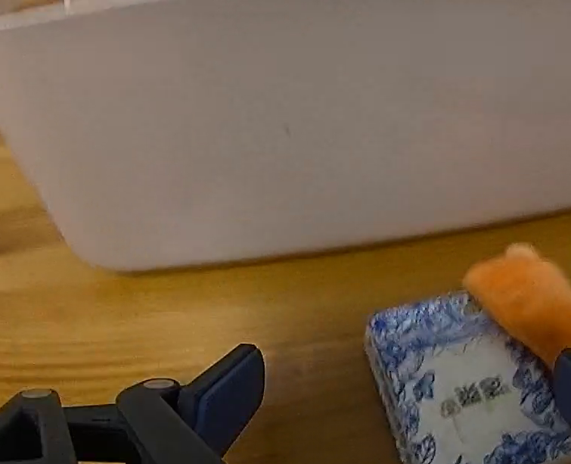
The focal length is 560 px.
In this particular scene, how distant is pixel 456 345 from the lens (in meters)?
0.157

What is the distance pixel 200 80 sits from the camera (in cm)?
13.6

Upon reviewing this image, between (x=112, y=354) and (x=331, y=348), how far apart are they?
0.079m

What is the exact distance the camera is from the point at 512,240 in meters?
0.211

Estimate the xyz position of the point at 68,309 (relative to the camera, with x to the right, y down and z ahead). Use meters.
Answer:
(-0.086, 0.030, 0.209)

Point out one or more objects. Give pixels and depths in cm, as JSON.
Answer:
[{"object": "blue-and-white patterned packet", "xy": [471, 407], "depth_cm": 14.4}, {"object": "beige plastic bin", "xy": [350, 45], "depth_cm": 13.1}, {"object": "orange plush toy", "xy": [550, 305], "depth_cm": 14.9}]

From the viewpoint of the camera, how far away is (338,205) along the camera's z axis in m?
0.183

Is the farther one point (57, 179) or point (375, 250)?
point (375, 250)

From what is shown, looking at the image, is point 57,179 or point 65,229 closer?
point 57,179

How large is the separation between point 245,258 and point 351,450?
0.078 m

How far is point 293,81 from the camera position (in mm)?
139

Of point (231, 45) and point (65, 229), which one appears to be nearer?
point (231, 45)

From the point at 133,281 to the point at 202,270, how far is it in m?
0.028

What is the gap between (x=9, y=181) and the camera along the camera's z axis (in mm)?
261

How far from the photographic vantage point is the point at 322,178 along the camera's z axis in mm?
171

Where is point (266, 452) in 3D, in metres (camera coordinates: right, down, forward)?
(-0.008, 0.068, 0.168)

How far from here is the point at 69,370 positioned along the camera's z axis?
0.630 feet
